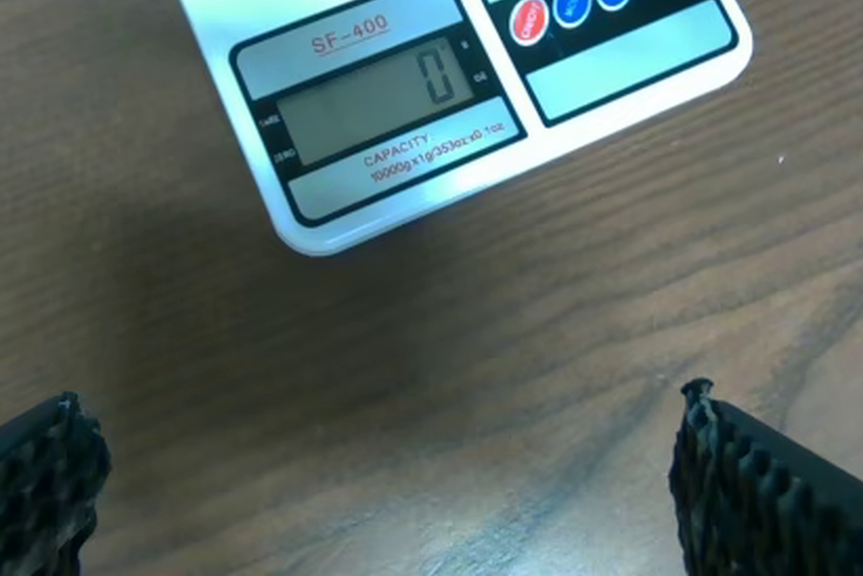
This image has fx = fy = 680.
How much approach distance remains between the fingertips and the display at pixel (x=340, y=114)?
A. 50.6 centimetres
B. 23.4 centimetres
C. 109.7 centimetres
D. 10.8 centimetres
D
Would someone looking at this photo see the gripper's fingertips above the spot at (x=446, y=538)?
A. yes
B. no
A
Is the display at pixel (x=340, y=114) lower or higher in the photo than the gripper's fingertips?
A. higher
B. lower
A
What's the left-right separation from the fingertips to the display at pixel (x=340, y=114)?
left 1.3 centimetres
